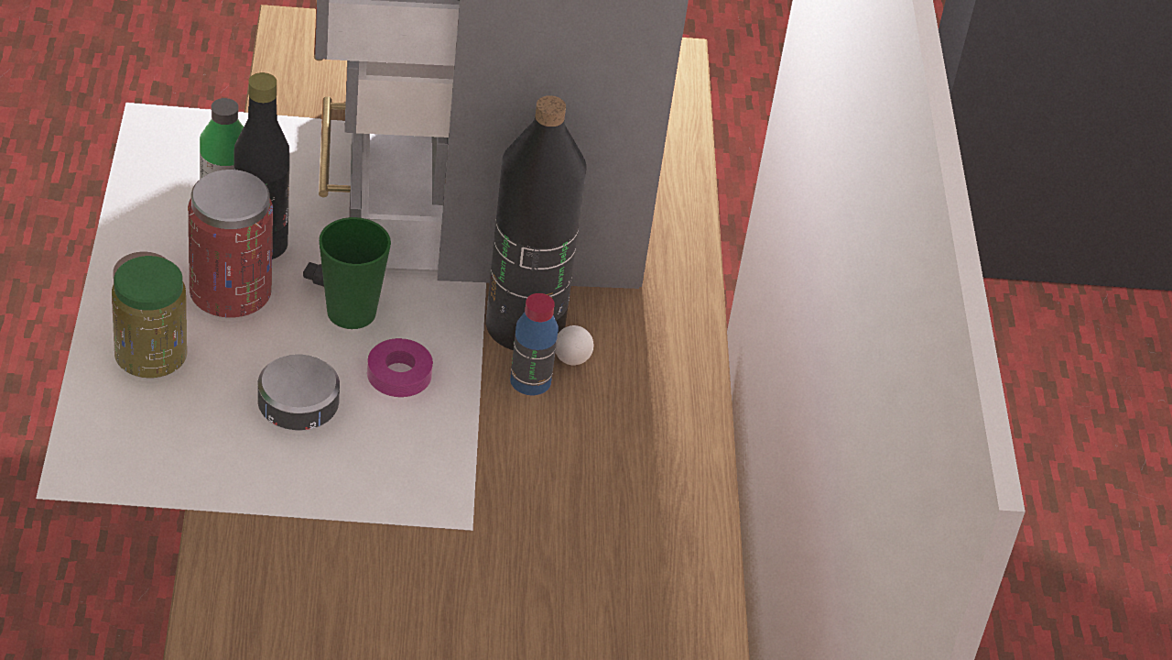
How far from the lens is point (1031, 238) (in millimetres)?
3775

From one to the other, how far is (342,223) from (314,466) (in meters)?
0.281

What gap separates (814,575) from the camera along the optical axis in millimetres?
2613

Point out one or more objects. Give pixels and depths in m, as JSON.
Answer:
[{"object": "cup", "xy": [353, 269], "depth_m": 2.559}]

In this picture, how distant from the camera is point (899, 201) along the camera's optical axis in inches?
90.32

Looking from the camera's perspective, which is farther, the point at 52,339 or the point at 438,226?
the point at 52,339

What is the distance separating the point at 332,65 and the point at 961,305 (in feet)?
3.851

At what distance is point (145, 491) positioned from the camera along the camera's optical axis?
2440 millimetres

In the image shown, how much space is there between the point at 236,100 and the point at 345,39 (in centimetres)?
152.4

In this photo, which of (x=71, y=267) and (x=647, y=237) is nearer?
(x=647, y=237)

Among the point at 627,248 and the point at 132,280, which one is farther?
the point at 627,248

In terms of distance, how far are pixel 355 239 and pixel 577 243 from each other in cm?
24.5

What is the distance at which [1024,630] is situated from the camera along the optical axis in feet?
10.916

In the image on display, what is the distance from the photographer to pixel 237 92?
3.977 meters

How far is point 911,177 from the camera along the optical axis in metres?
2.247

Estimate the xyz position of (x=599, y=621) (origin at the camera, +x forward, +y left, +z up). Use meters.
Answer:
(2.382, -0.013, -0.286)

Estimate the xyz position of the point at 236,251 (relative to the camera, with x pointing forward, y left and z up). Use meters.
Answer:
(2.555, 0.368, 0.083)

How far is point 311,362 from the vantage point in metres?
2.544
